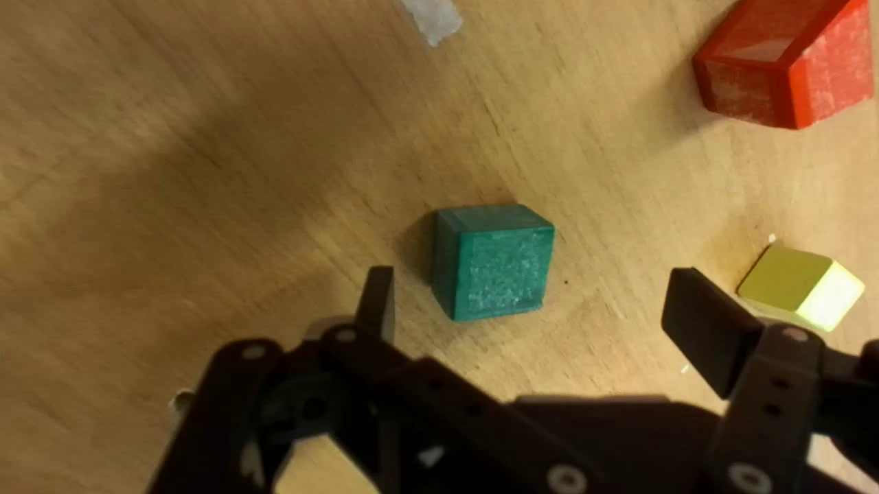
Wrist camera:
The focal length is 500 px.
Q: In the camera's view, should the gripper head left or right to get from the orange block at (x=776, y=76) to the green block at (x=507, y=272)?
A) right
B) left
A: B
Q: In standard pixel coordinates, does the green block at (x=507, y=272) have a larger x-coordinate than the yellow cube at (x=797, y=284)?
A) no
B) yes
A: A
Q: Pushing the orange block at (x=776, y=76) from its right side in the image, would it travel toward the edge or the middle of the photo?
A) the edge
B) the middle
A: B
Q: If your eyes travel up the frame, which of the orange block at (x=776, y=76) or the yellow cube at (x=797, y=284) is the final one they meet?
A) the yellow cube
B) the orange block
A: B
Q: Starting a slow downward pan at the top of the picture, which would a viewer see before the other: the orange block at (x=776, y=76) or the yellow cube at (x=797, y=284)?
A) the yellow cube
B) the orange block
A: B
